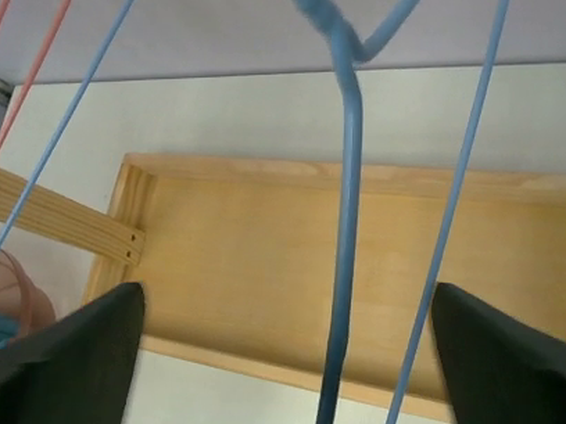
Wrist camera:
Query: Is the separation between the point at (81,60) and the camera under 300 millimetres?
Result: no
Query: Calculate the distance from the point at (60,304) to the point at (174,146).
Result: 268 millimetres
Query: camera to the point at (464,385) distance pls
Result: 121 millimetres
